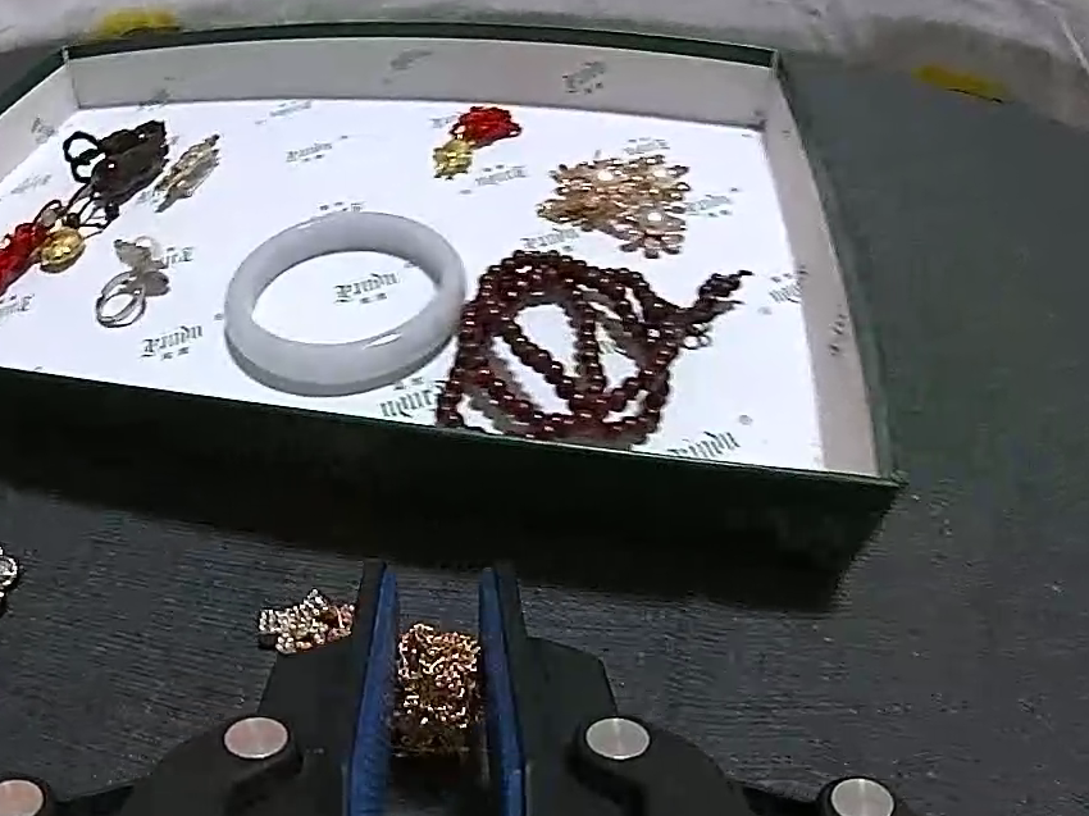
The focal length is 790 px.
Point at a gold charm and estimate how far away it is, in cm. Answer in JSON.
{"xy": [634, 199], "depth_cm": 25.1}
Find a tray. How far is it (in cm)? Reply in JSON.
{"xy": [770, 441], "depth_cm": 18.4}
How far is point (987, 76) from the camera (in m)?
0.39
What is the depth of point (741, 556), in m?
0.16
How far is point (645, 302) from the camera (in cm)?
20.4
